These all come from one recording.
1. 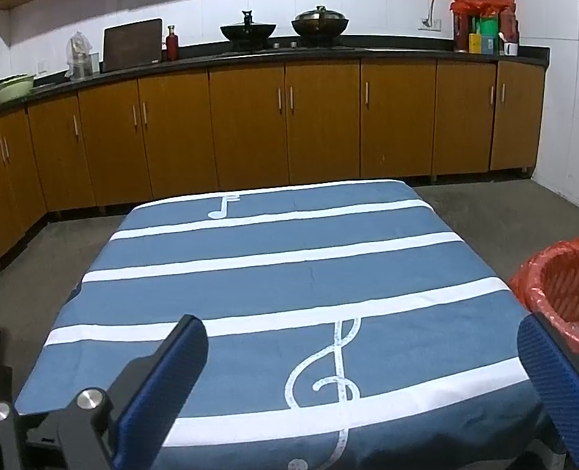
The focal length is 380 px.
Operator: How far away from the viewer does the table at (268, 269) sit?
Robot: 483 millimetres
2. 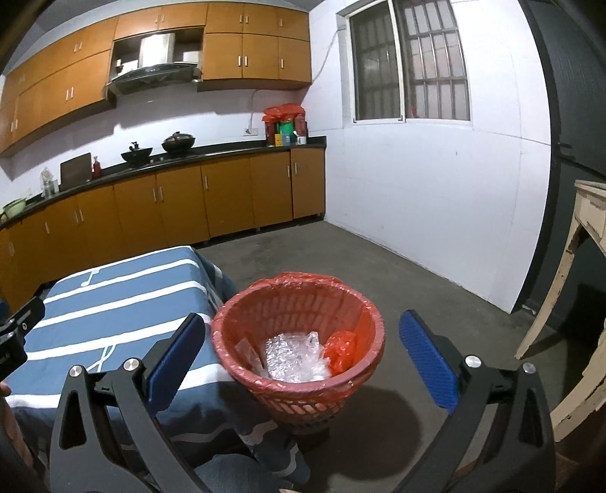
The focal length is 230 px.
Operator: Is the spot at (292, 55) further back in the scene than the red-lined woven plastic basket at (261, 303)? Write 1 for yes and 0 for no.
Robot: 1
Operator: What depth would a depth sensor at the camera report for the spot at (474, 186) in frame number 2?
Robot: 1005 millimetres
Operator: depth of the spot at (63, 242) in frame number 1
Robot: 1767 millimetres
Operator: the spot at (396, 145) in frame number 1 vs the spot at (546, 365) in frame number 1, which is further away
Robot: The spot at (396, 145) in frame number 1
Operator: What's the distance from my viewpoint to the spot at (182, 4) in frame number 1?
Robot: 2006 millimetres
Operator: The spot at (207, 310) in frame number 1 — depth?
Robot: 415 millimetres
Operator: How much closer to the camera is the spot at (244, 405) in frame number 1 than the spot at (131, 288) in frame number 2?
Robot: 164 millimetres
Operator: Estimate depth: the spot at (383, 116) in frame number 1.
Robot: 1847 millimetres
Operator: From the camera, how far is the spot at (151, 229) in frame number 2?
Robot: 1610 millimetres
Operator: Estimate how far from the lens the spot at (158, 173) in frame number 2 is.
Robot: 1502 millimetres
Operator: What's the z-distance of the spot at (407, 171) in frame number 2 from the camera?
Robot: 1403 millimetres
